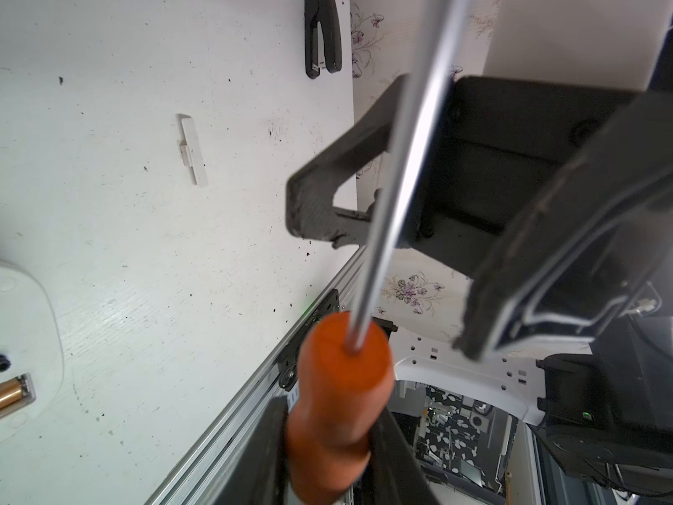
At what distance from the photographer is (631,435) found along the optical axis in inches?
10.71

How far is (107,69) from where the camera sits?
19.1 cm

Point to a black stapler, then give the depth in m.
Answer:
(332, 44), 0.383 m

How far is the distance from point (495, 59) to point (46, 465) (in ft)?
1.092

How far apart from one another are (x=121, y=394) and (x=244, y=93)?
29.2cm

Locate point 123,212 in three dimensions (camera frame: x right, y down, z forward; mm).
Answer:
(-162, -29, 212)

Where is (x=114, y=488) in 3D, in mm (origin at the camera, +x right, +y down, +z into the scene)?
(-185, 183, 232)

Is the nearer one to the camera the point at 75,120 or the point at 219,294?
the point at 75,120

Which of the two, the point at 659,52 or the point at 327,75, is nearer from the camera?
the point at 659,52

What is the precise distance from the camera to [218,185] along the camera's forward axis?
29.0 centimetres

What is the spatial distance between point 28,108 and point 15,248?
3.02 inches

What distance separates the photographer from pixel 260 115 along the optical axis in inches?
13.09

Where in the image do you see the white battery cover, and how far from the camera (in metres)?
(191,149), 0.253 metres

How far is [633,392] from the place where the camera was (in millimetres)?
240

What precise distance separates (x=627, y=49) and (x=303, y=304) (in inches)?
17.57

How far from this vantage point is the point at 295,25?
0.371 m

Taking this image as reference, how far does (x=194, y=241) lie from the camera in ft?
0.888

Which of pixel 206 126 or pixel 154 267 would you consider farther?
pixel 206 126

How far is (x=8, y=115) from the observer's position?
0.153 m

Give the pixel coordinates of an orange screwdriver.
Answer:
[337,393]
